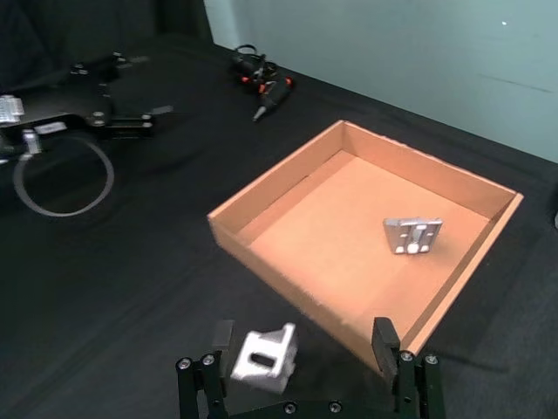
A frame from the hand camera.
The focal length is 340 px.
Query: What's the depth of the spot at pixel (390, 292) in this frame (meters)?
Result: 0.29 m or so.
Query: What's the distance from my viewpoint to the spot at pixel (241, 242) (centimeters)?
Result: Depth: 29 cm.
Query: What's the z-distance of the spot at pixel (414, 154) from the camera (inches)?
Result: 14 in from the camera.
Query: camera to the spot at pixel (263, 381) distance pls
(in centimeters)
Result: Estimated at 23 cm.
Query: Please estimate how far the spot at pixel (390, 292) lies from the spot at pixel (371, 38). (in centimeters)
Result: ~66 cm
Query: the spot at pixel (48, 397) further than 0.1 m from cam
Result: Yes.
